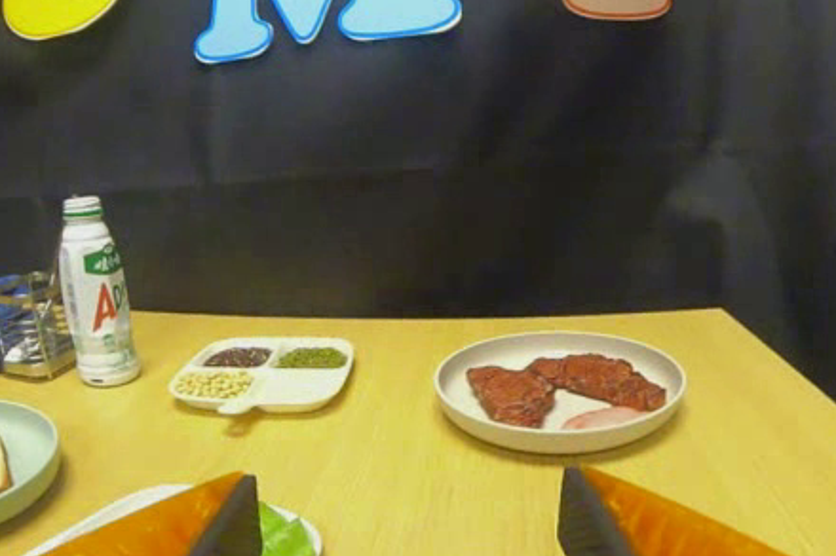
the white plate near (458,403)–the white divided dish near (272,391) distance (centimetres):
16
